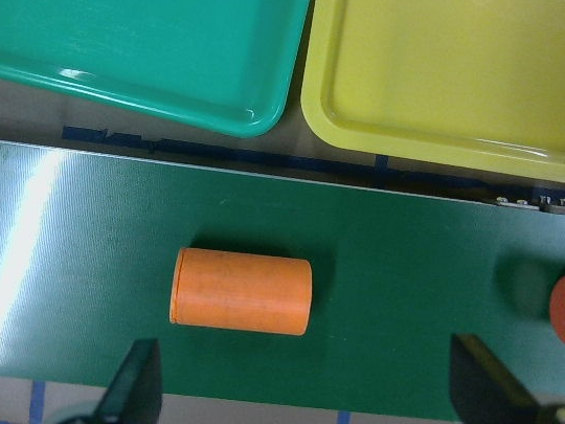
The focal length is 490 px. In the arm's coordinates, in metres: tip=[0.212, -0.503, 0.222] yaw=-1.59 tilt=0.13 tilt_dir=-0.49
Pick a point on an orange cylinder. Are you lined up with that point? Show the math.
Orange cylinder: at (241, 290)
Spot straight below the gripper: (274, 272)
Error right in the image ~ -0.020 m
Error up in the image ~ -0.008 m
Image right, in the arm's axes = (cos(yaw), sin(yaw)) = (cos(-1.59), sin(-1.59)) = (-0.019, -1.000)
Image up, in the arm's axes = (-sin(yaw), cos(yaw)) = (1.000, -0.019)
Move = error right * image right + error up * image up = -0.020 * (-0.019, -1.000) + (-0.008) * (1.000, -0.019) = (-0.008, 0.020) m
Goal = tip + move = (0.212, -0.503) + (-0.008, 0.020) = (0.204, -0.483) m
Length of the move = sqrt((-0.008)**2 + 0.020**2) = 0.022 m
Lined up (within 0.02 m)? 0.022 >= 0.02, so no
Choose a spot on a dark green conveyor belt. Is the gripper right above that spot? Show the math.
Dark green conveyor belt: at (400, 237)
Spot straight below the gripper: (274, 272)
Error right in the image ~ 0.086 m
Error up in the image ~ 0.016 m
Image right, in the arm's axes = (cos(yaw), sin(yaw)) = (cos(-1.59), sin(-1.59)) = (-0.019, -1.000)
Image up, in the arm's axes = (-sin(yaw), cos(yaw)) = (1.000, -0.019)
Move = error right * image right + error up * image up = 0.086 * (-0.019, -1.000) + 0.016 * (1.000, -0.019) = (0.014, -0.086) m
Goal = tip + move = (0.212, -0.503) + (0.014, -0.086) = (0.226, -0.589) m
Length of the move = sqrt(0.014**2 + (-0.086)**2) = 0.087 m
Lined up (within 0.02 m)? 0.087 >= 0.02, so no
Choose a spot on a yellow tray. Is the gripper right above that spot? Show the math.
Yellow tray: at (347, 126)
Spot straight below the gripper: (274, 272)
Error right in the image ~ 0.062 m
Error up in the image ~ 0.093 m
Image right, in the arm's axes = (cos(yaw), sin(yaw)) = (cos(-1.59), sin(-1.59)) = (-0.019, -1.000)
Image up, in the arm's axes = (-sin(yaw), cos(yaw)) = (1.000, -0.019)
Move = error right * image right + error up * image up = 0.062 * (-0.019, -1.000) + 0.093 * (1.000, -0.019) = (0.092, -0.064) m
Goal = tip + move = (0.212, -0.503) + (0.092, -0.064) = (0.304, -0.567) m
Length of the move = sqrt(0.092**2 + (-0.064)**2) = 0.112 m
Lined up (within 0.02 m)? 0.112 >= 0.02, so no
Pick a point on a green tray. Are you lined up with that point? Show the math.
Green tray: at (2, 59)
Spot straight below the gripper: (274, 272)
Error right in the image ~ -0.187 m
Error up in the image ~ 0.145 m
Image right, in the arm's axes = (cos(yaw), sin(yaw)) = (cos(-1.59), sin(-1.59)) = (-0.019, -1.000)
Image up, in the arm's axes = (-sin(yaw), cos(yaw)) = (1.000, -0.019)
Move = error right * image right + error up * image up = -0.187 * (-0.019, -1.000) + 0.145 * (1.000, -0.019) = (0.149, 0.184) m
Goal = tip + move = (0.212, -0.503) + (0.149, 0.184) = (0.361, -0.319) m
Length of the move = sqrt(0.149**2 + 0.184**2) = 0.237 m
Lined up (within 0.02 m)? 0.237 >= 0.02, so no
